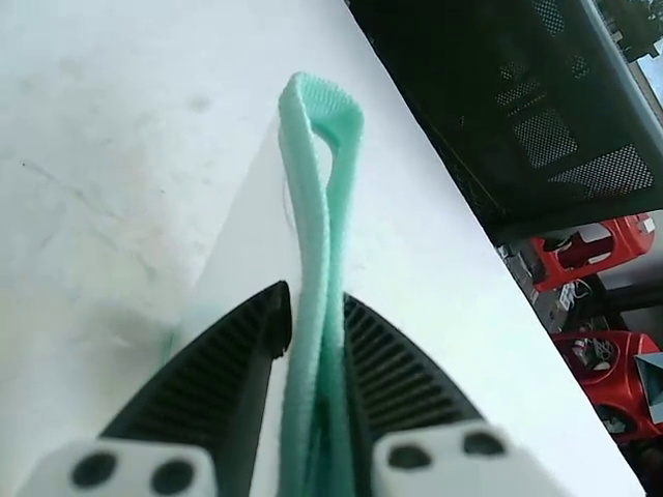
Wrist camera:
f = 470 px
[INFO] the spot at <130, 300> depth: 11 in
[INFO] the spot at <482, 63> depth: 23 in
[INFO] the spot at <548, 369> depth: 20 in
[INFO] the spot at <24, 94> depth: 11 in
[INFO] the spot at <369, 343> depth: 5 in
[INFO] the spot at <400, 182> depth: 18 in
